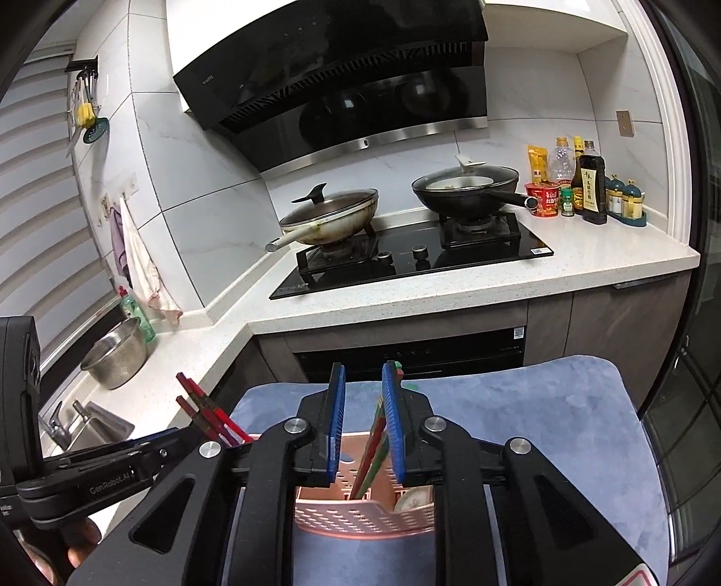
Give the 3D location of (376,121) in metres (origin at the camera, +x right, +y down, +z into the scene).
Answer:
(0.049, -0.606, 0.791)

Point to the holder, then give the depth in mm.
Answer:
(360,518), 189 mm

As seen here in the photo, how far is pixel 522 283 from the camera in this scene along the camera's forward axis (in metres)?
0.496

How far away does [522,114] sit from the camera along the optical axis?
74.0 centimetres

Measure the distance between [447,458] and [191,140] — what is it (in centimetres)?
98.9

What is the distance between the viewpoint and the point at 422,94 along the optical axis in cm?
68.8

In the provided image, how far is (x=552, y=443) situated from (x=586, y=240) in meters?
0.588

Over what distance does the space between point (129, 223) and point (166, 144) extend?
25.5cm

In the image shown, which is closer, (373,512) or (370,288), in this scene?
(373,512)

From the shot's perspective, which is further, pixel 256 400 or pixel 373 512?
pixel 256 400

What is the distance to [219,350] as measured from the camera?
0.587 metres

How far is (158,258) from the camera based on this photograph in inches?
25.36

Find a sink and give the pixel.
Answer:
(90, 428)

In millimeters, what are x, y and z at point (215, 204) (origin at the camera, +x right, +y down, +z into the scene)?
(-476, -319, 774)

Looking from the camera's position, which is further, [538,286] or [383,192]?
[383,192]

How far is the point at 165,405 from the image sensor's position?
1.456ft

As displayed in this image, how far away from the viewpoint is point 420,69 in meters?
0.604

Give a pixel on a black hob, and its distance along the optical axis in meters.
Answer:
[405, 261], 0.720 meters

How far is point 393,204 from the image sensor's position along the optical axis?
103.5 centimetres

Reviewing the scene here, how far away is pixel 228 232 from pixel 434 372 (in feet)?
2.511
